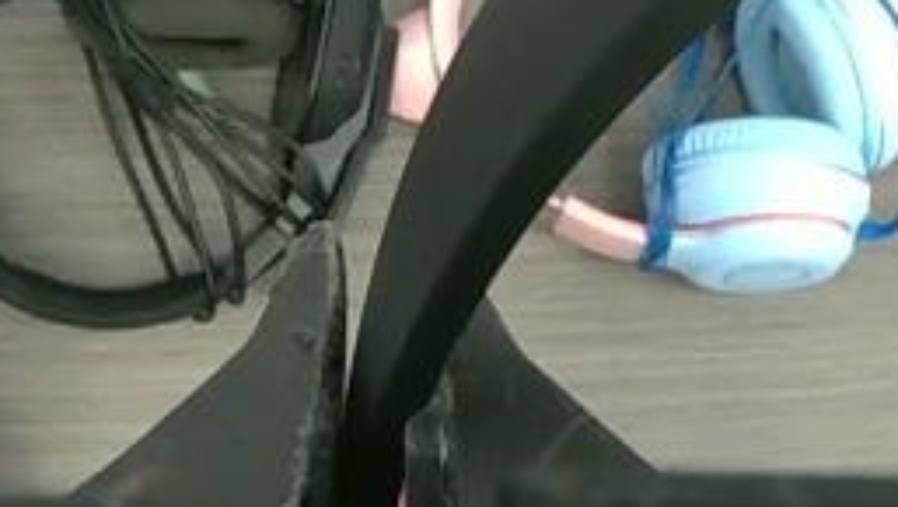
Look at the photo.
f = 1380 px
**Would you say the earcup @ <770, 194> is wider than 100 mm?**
no

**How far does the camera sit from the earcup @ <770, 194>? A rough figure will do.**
About 509 mm.

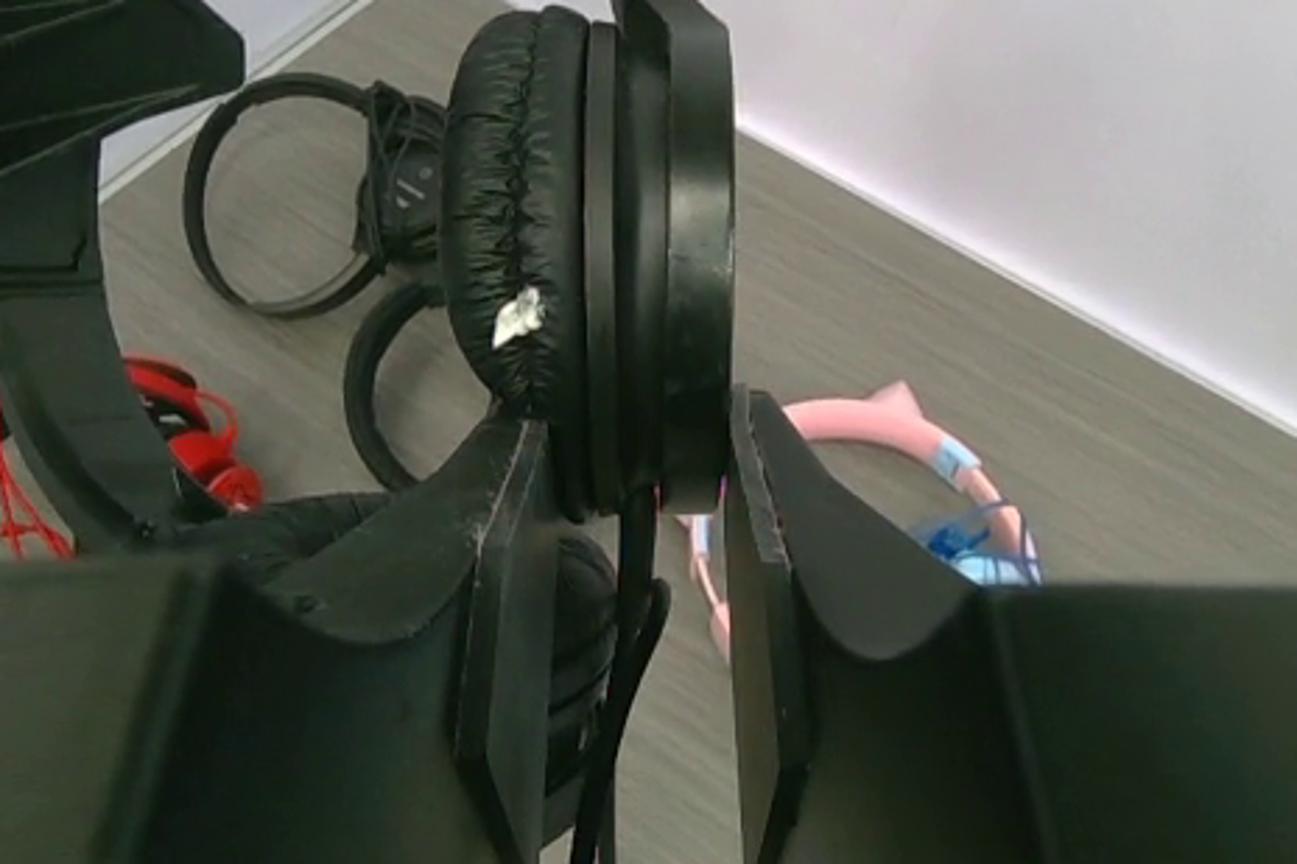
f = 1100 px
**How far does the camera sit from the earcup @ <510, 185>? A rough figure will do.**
About 129 mm.

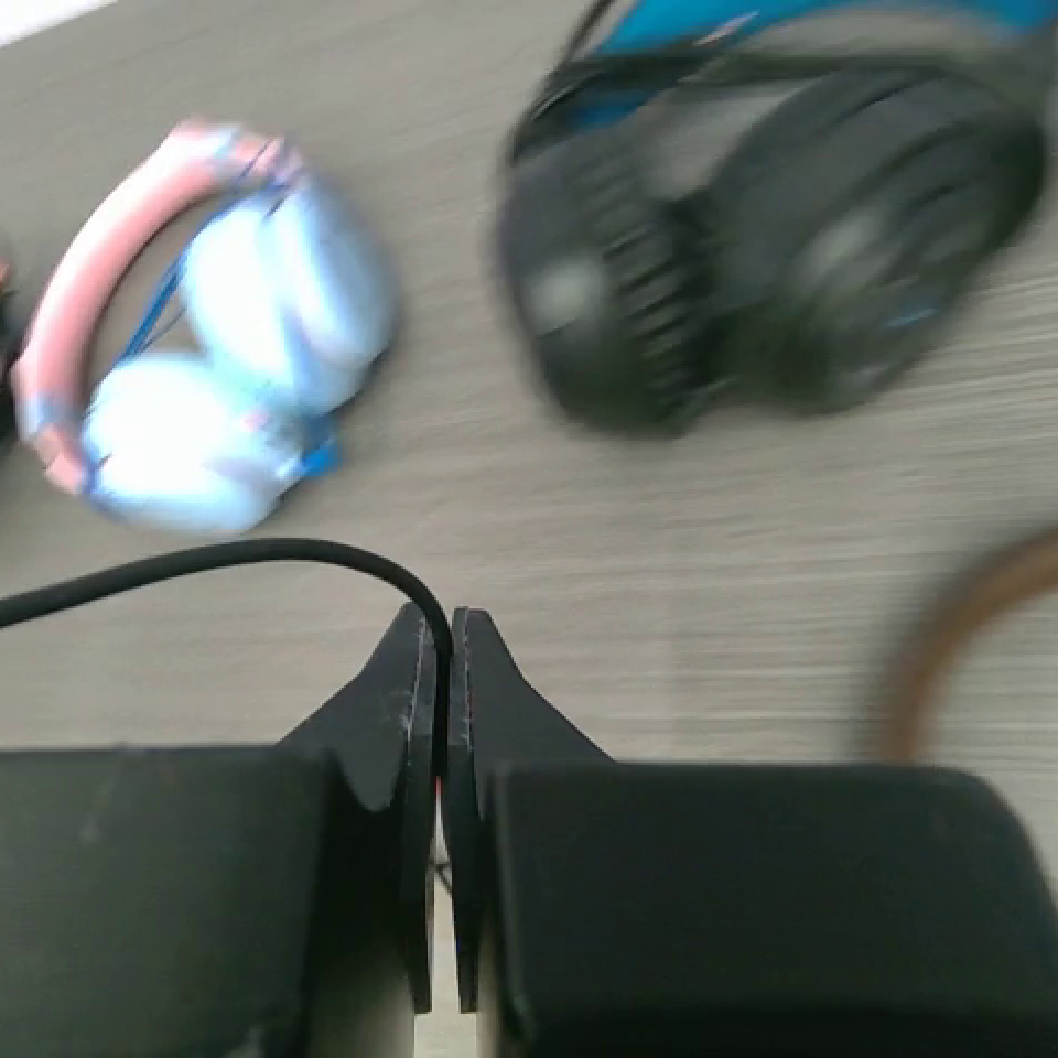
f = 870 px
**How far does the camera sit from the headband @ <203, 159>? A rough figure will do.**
About 414 mm.

